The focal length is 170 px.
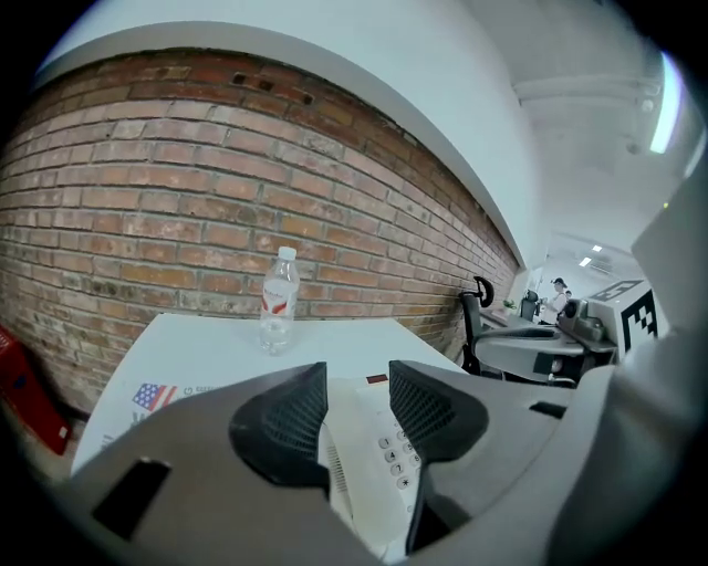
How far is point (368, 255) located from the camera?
0.56 meters

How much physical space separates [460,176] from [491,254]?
2.891 feet

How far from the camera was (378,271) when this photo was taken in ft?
1.97

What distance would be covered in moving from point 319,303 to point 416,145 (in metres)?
0.68

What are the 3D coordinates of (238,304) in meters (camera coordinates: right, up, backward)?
(-0.319, -0.061, -0.400)

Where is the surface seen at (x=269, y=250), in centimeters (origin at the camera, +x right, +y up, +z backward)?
(-22.4, 8.4, -40.3)

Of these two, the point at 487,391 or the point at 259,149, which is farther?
the point at 259,149

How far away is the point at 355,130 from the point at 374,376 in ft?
2.04

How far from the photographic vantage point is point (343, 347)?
434 millimetres

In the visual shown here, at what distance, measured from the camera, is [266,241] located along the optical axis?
1.286 ft

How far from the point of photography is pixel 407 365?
3.26 inches

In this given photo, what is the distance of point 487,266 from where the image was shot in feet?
3.72

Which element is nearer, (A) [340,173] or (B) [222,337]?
(B) [222,337]

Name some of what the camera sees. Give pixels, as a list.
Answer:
- handset (365,464)

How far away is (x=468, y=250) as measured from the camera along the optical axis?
893 mm

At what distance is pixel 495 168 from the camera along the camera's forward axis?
58.4 cm

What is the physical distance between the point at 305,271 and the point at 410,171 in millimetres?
514

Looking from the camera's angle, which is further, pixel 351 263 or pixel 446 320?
pixel 446 320
